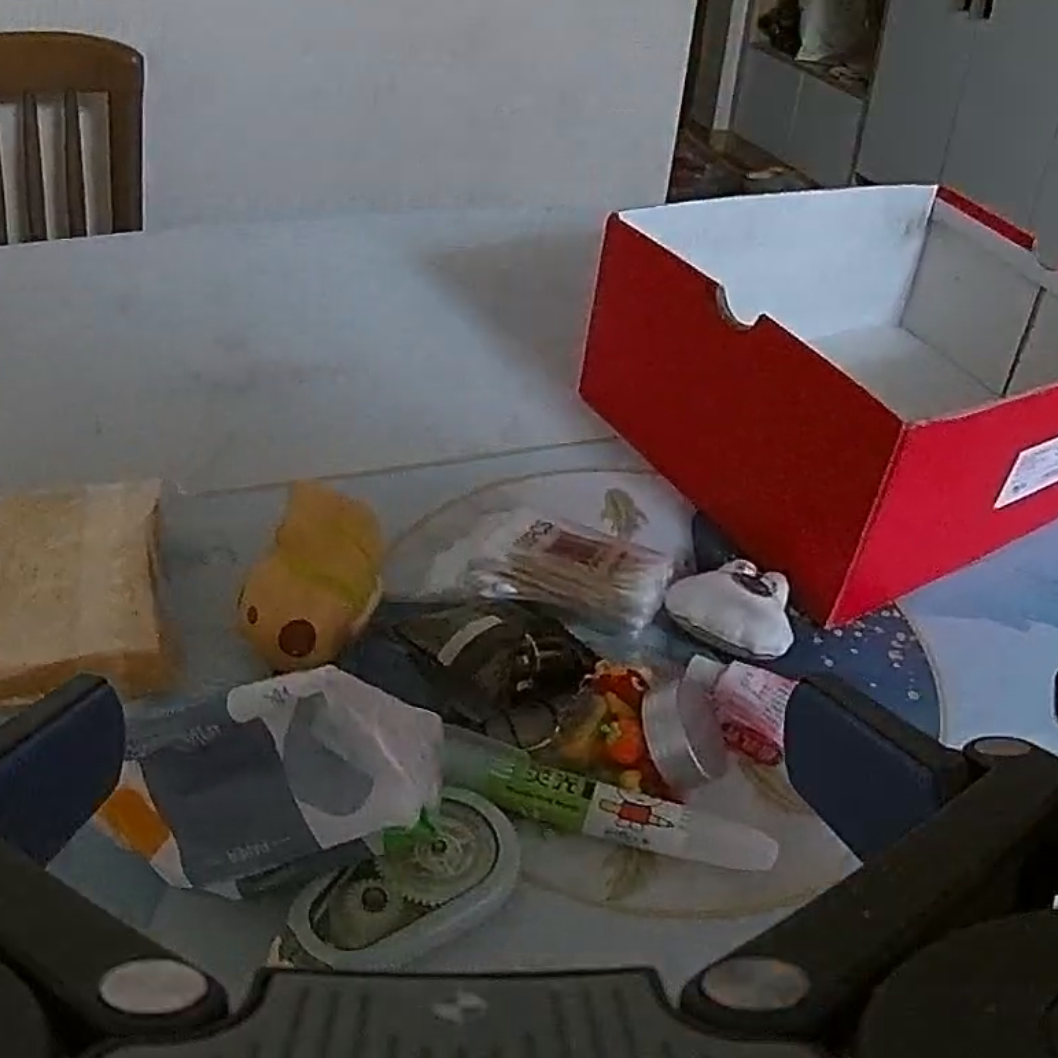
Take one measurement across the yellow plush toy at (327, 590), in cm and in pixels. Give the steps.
Real span ~ 4.5 cm
Opposite edges: (259, 556), (369, 612)
Span in pixels = sqrt((369 - 259)**2 + (612 - 556)**2) = 123 px
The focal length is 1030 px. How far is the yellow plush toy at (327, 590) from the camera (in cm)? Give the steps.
Depth = focal length * real span / span in pixels = 1030 * 4.5 / 123 = 37.7 cm
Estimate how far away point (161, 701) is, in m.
0.359
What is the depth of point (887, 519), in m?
0.384
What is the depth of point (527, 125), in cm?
146.2
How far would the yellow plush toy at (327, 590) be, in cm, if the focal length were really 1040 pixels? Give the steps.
Depth = focal length * real span / span in pixels = 1040 * 4.5 / 123 = 38.0 cm
